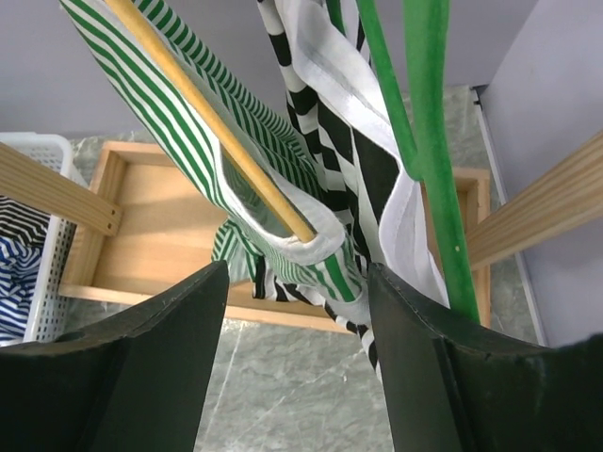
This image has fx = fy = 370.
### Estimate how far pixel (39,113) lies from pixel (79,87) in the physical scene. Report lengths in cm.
11.0cm

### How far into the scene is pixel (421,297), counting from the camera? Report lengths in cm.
10.1cm

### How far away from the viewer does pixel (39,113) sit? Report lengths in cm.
57.5cm

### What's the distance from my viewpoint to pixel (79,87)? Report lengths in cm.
52.5cm

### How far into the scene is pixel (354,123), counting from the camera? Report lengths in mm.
189mm

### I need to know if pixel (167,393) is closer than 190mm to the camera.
Yep

